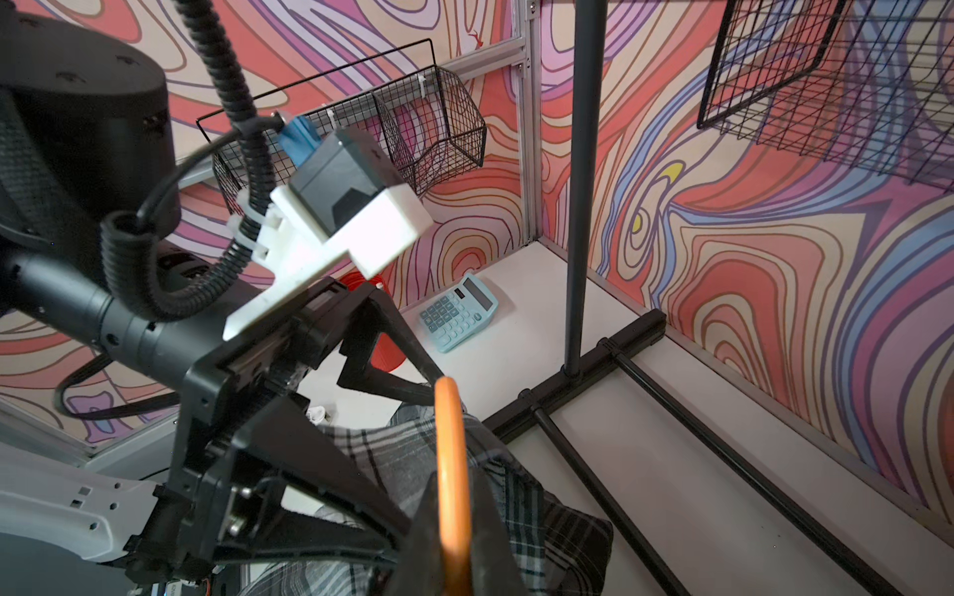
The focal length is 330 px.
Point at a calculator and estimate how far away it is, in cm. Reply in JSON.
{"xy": [462, 311], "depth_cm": 66.9}
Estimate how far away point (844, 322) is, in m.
0.39
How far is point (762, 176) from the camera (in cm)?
40.6
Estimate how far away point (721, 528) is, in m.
0.39
